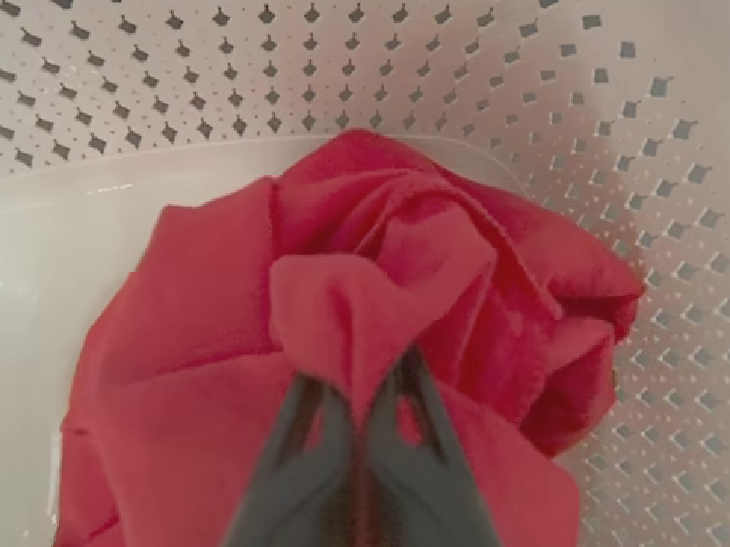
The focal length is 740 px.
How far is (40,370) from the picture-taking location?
25.7cm

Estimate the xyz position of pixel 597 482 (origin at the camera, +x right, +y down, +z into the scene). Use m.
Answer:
(0.074, 0.067, 0.240)

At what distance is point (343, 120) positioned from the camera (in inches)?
9.53

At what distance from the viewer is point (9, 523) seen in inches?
10.01

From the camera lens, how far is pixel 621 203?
0.689 feet

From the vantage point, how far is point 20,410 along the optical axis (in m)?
0.256

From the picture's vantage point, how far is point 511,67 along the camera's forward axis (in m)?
0.205

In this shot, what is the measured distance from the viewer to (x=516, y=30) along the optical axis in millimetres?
190

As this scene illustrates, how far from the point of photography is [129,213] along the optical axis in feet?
0.849

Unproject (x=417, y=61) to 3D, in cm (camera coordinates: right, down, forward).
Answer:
(1.5, -6.1, 21.0)

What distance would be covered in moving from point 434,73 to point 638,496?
13.9cm

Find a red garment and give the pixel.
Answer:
[476, 280]
